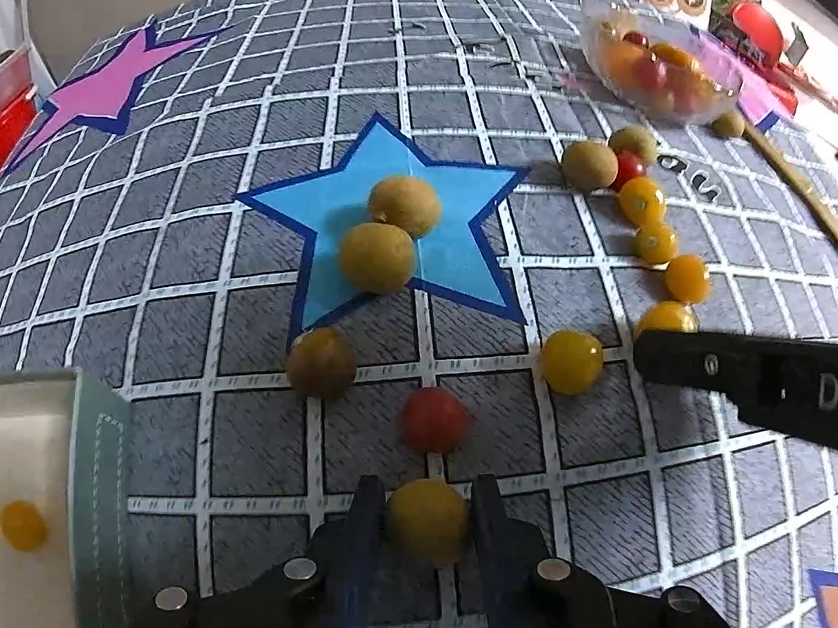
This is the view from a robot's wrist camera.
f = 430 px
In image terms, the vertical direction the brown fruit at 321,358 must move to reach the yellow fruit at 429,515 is down.
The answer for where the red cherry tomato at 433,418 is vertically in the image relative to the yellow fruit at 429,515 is up.
